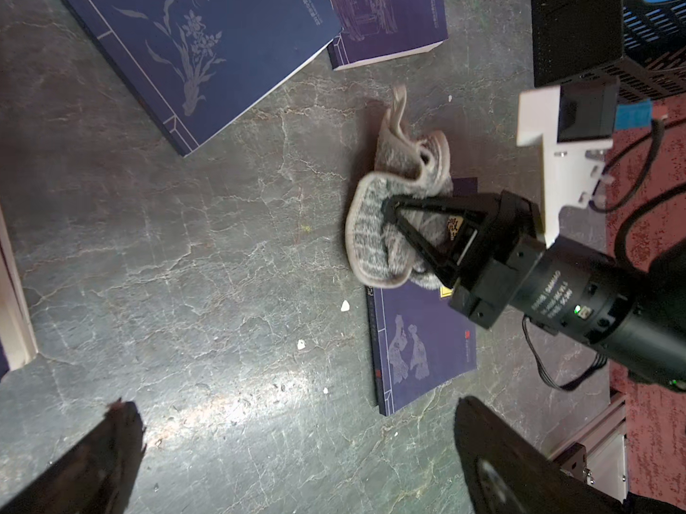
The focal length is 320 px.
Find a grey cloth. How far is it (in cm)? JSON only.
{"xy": [376, 243], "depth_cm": 26.5}
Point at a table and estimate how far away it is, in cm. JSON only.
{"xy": [169, 248], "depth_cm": 19.5}
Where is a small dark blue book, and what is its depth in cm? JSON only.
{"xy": [424, 346], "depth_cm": 30.1}
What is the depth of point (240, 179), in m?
0.219
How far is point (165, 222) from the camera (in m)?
0.194
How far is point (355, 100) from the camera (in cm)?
27.3
